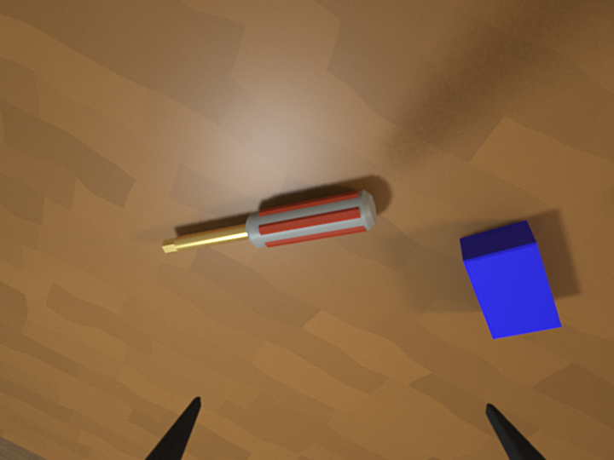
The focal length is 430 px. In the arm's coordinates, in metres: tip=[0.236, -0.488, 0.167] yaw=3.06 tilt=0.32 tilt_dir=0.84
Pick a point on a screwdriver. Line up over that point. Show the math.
Screwdriver: at (290, 223)
Where the gripper would land: (372, 239)
Gap right in the image ~ -0.044 m
Gap up in the image ~ 0.018 m
Image right, in the arm's axes = (cos(yaw), sin(yaw)) = (cos(3.06), sin(3.06)) = (-0.997, 0.082)
Image up, in the arm's axes = (-sin(yaw), cos(yaw)) = (-0.082, -0.997)
Move = gap right * image right + gap up * image up = -0.044 * (-0.997, 0.082) + 0.018 * (-0.082, -0.997) = (0.042, -0.022) m
Goal = tip + move = (0.236, -0.488) + (0.042, -0.022) = (0.278, -0.510) m
Length of the move = sqrt(0.042**2 + (-0.022)**2) = 0.047 m
Lined up before moving (within 0.02 m)? 0.047 >= 0.02, so no
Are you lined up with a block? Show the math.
Block: at (510, 280)
Where the gripper would land: (372, 239)
Gap right in the image ~ 0.071 m
Gap up in the image ~ 0.000 m
Image right, in the arm's axes = (cos(yaw), sin(yaw)) = (cos(3.06), sin(3.06)) = (-0.997, 0.082)
Image up, in the arm's axes = (-sin(yaw), cos(yaw)) = (-0.082, -0.997)
Move = gap right * image right + gap up * image up = 0.071 * (-0.997, 0.082) + 0.000 * (-0.082, -0.997) = (-0.071, 0.006) m
Goal = tip + move = (0.236, -0.488) + (-0.071, 0.006) = (0.165, -0.482) m
Length of the move = sqrt((-0.071)**2 + 0.006**2) = 0.071 m
Lined up (within 0.02 m)? 0.071 >= 0.02, so no
